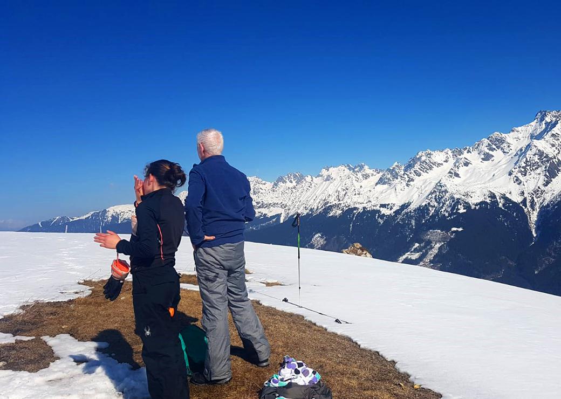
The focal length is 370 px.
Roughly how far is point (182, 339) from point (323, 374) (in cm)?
305

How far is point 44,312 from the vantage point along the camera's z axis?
1106cm

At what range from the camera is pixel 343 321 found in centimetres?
1283

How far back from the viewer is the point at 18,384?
6.29 meters

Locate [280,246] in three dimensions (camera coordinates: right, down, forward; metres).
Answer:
(-0.03, 4.94, 38.88)

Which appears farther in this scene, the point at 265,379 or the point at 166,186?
the point at 265,379

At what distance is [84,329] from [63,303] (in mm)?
3169

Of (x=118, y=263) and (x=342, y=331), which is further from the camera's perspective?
(x=342, y=331)

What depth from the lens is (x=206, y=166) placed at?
650 cm

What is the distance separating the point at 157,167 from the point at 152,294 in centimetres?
184

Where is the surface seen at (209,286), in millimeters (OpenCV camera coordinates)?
(-1235, 1505, 6422)

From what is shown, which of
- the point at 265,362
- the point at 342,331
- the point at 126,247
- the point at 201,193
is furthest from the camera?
the point at 342,331

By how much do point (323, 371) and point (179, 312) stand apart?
493 centimetres

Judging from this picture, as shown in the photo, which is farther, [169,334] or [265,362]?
[265,362]

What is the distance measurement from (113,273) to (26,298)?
9.63m

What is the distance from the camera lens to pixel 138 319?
5215 millimetres

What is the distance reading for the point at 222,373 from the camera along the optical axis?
6551mm

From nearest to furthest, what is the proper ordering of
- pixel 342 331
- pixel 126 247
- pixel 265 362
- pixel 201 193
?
pixel 126 247 → pixel 201 193 → pixel 265 362 → pixel 342 331

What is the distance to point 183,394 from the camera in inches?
208

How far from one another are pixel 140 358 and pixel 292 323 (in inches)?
201

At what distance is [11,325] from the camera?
986 cm

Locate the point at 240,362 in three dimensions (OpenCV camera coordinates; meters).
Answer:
(-0.82, 3.35, 7.65)

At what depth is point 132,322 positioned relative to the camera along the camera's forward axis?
33.0 ft
